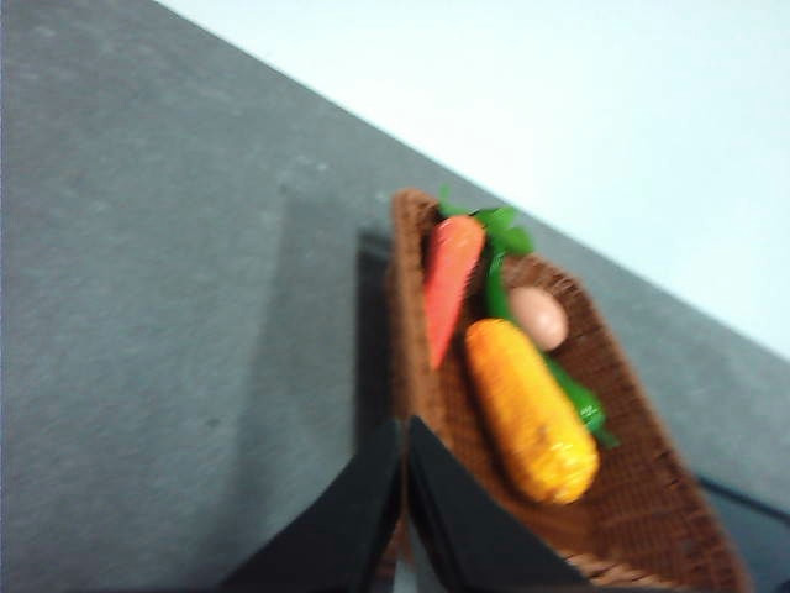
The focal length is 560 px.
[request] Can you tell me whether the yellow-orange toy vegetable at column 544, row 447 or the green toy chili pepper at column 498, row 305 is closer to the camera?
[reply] the yellow-orange toy vegetable
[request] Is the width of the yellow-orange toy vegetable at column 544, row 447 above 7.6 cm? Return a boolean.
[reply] false
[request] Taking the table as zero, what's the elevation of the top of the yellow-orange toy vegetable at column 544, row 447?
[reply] about 6.2 cm
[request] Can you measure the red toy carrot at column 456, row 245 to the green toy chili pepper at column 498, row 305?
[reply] about 6.3 cm
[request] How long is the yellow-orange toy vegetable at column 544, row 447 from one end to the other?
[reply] about 12.8 cm
